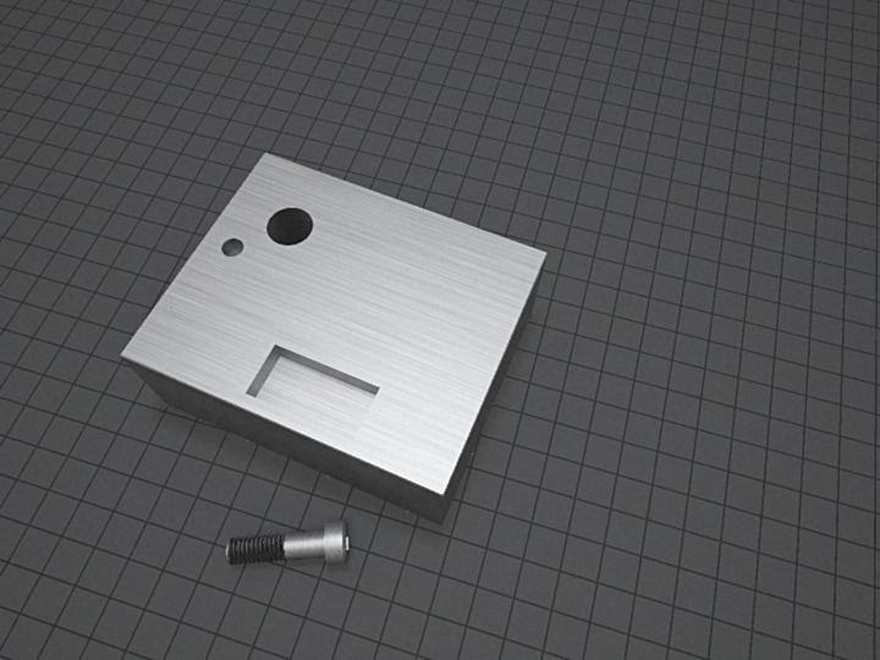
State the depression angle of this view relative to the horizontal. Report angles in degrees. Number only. 63
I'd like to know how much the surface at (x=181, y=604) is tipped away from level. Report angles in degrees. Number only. 0
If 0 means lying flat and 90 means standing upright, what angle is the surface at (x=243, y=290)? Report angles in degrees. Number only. 0
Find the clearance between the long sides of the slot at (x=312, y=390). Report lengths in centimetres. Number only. 2
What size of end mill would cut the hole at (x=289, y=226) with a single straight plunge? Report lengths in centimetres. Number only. 2
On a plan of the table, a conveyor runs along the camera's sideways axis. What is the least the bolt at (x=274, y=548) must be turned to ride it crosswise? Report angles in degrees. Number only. 84
